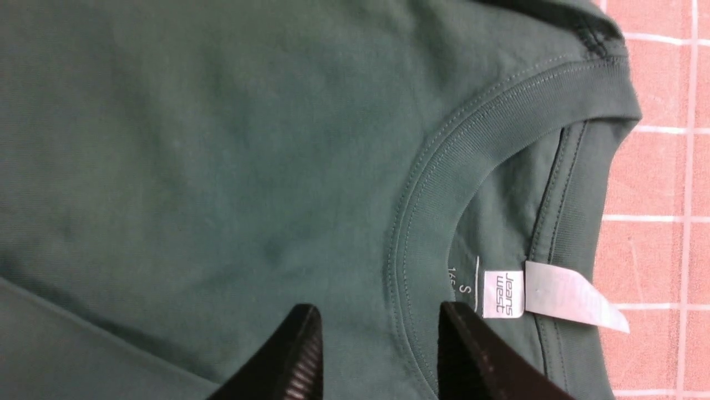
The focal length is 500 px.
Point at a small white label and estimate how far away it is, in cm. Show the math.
Location: (503, 299)
Opposite edges: (503, 271), (503, 318)
Size in the image = 318 - 271 = 47 px
Actual size ~ 2.0 cm
Distance from the camera = focal length * actual size / size in the image = 500 * 2.0 / 47 = 21.3 cm
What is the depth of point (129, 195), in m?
0.194
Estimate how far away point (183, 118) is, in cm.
19.6
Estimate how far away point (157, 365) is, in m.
0.198
